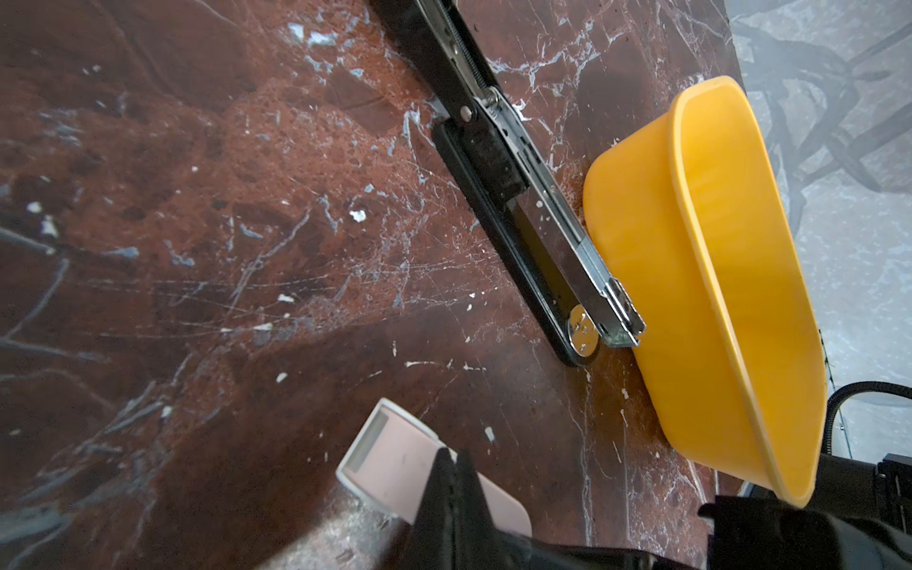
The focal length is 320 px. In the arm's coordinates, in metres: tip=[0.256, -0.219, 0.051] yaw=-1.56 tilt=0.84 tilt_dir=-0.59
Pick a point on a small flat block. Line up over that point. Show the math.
Small flat block: pixel (395, 469)
Where the gripper would land: (427, 454)
Error right in the picture ≈ -0.010 m
Error up in the picture ≈ -0.004 m
Picture right, in the arm's axes = (cos(yaw), sin(yaw)) = (cos(-1.56), sin(-1.56)) = (0.011, -1.000)
Picture up, in the arm's axes = (-sin(yaw), cos(yaw)) = (1.000, 0.011)
Move = error right × picture right + error up × picture up = -0.010 × (0.011, -1.000) + (-0.004) × (1.000, 0.011) = (-0.004, 0.010) m
Target = tip + move = (0.256, -0.219) + (-0.004, 0.010) = (0.252, -0.209) m
Distance to move = √((-0.004)² + 0.010²) = 0.011 m
Already lined up (within 0.02 m)? 0.011 < 0.02, so yes
